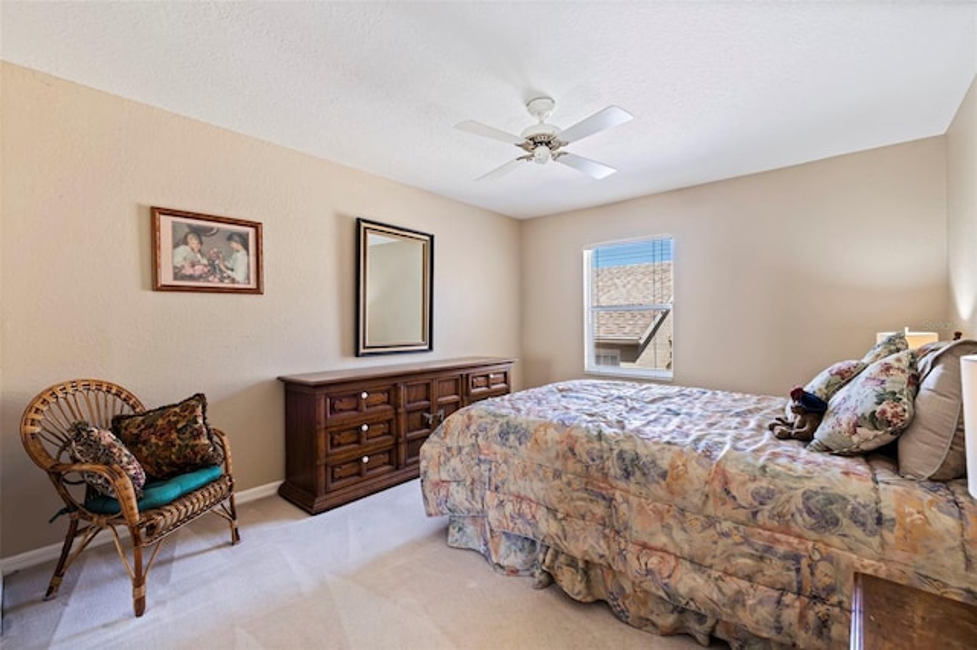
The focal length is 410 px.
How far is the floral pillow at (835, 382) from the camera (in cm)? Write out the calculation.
Edges: (817, 396), (859, 359)
Physical size ≈ 26.3 cm
Size in pixels = sqrt((859 - 817)^2 + (396 - 359)^2) = 56 px
Depth = focal length * physical size / size in pixels = 410 * 26.3 / 56 = 192.6 cm
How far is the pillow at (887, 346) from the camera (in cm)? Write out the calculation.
Edges: (861, 360), (907, 341)
Physical size ≈ 23.8 cm
Size in pixels = sqrt((907 - 861)^2 + (360 - 341)^2) = 50 px
Depth = focal length * physical size / size in pixels = 410 * 23.8 / 50 = 195.2 cm
